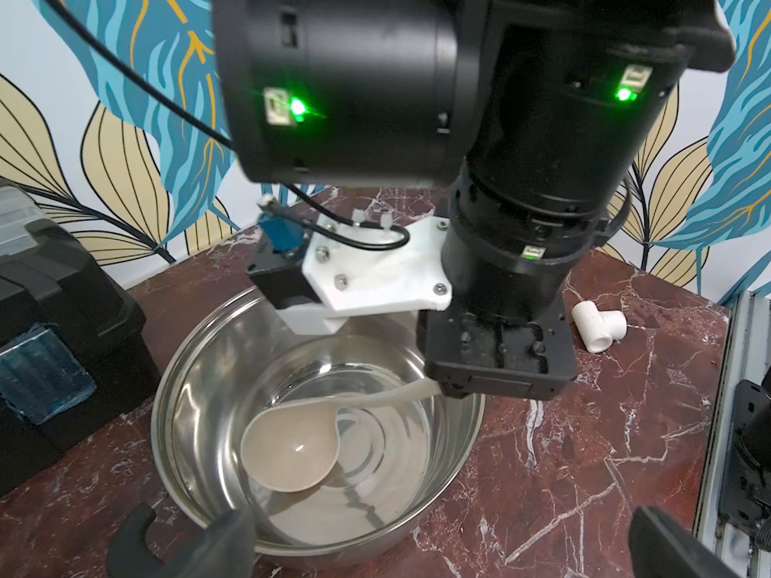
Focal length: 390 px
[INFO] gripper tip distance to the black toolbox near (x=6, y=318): 376 mm
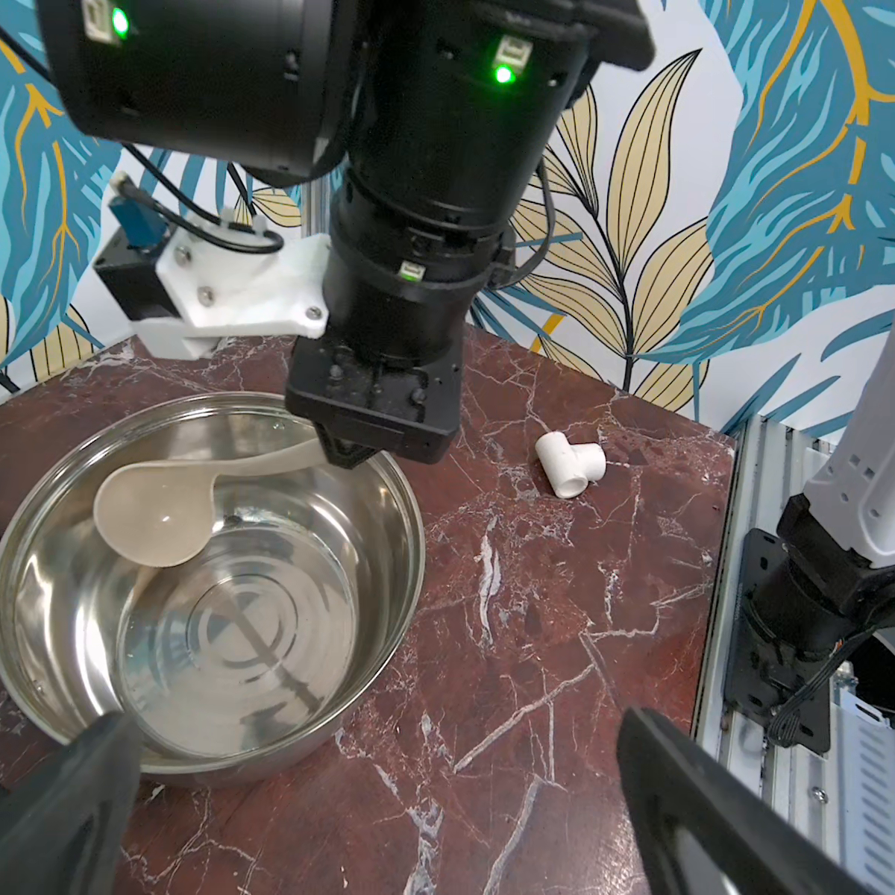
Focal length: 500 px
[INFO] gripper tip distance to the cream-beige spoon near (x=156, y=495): 344 mm
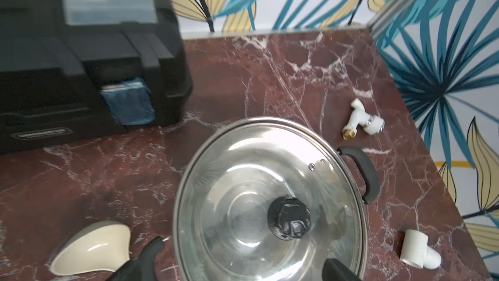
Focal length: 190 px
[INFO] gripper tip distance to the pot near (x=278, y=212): 119 mm
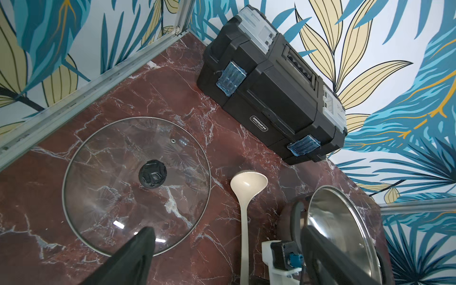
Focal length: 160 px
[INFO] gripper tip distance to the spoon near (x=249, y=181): 285 mm
